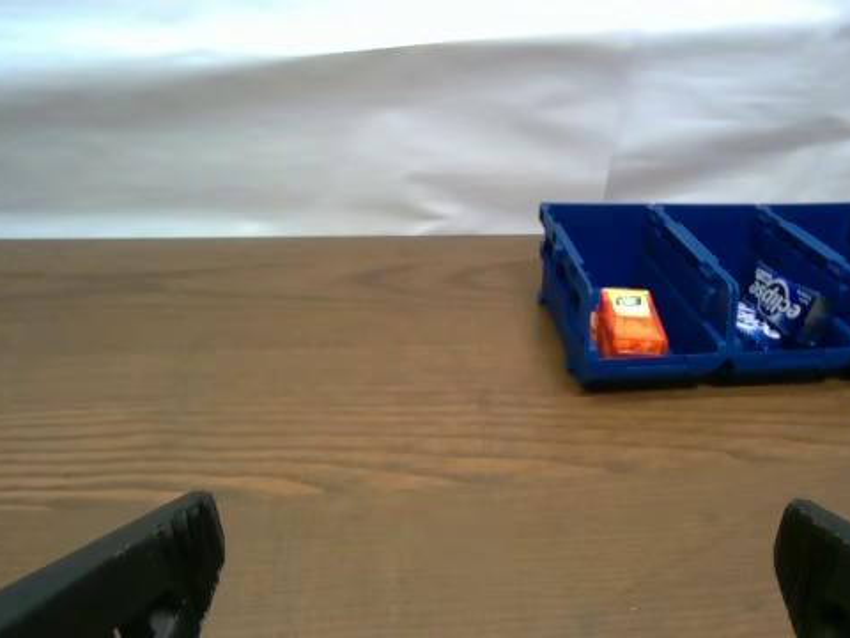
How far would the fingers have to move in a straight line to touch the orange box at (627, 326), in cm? roughly 31 cm
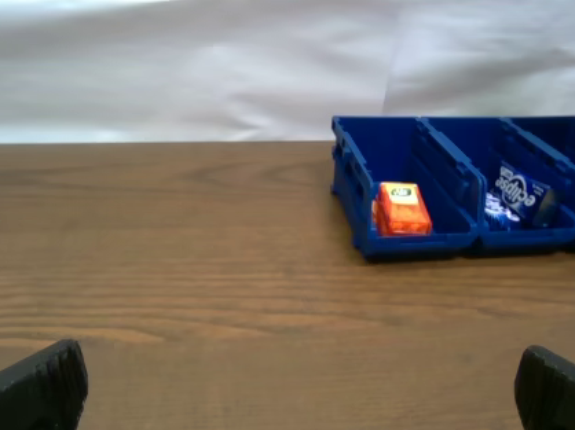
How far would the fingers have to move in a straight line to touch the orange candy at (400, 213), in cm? roughly 31 cm
